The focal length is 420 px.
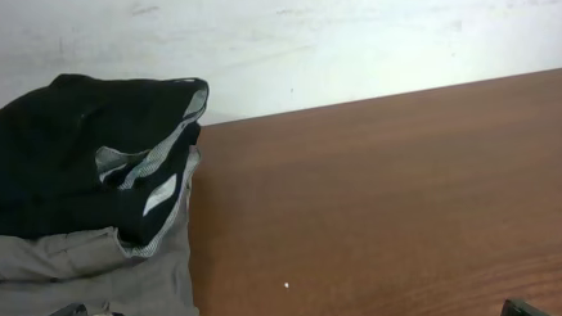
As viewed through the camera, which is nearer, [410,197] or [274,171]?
[410,197]

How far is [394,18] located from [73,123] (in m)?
0.452

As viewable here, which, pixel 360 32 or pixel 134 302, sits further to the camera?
pixel 360 32

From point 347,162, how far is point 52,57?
1.316ft

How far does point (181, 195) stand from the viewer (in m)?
0.404

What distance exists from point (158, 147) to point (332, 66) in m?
0.332

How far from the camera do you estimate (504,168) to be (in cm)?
45.7

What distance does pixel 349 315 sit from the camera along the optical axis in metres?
0.307

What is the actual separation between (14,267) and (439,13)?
0.612 metres

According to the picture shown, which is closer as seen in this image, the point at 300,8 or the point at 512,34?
the point at 300,8

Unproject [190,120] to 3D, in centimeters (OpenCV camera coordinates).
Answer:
(-9.5, -4.0, 45.1)

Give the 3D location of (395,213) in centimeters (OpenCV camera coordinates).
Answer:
(11.3, 5.6, 40.7)

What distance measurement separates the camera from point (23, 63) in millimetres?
548

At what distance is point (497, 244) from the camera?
1.164 ft

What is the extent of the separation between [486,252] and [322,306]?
0.501 feet

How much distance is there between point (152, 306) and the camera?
12.29 inches

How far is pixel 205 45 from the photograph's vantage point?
0.582 meters

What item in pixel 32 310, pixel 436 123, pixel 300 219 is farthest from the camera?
pixel 436 123

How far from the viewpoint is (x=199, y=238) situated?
0.404 m

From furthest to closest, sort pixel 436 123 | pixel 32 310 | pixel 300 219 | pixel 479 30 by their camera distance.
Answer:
pixel 479 30, pixel 436 123, pixel 300 219, pixel 32 310

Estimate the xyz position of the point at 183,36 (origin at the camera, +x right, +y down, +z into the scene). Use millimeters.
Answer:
(-130, -162, 571)

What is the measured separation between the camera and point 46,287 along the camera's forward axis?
0.306 m

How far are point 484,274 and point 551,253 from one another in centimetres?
6.7
